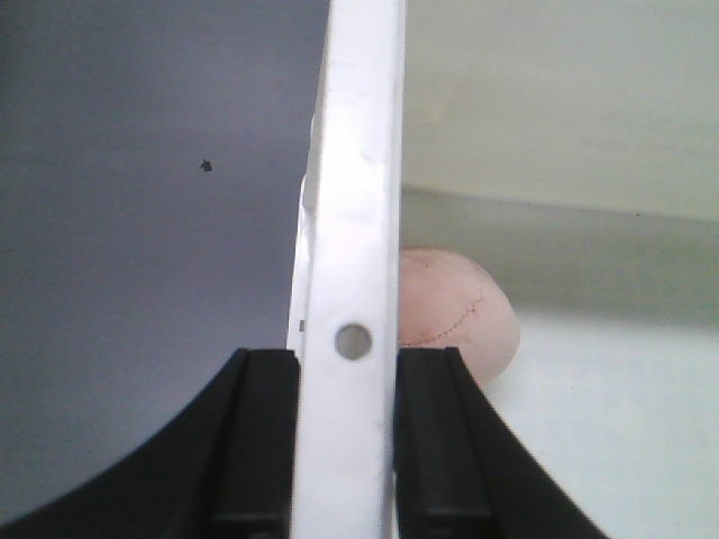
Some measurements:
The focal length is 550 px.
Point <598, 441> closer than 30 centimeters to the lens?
no
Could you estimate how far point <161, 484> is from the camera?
Somewhere near 7.1 centimeters.
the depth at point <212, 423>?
8.4 centimeters from the camera.
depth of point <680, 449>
61.4 centimeters or so.
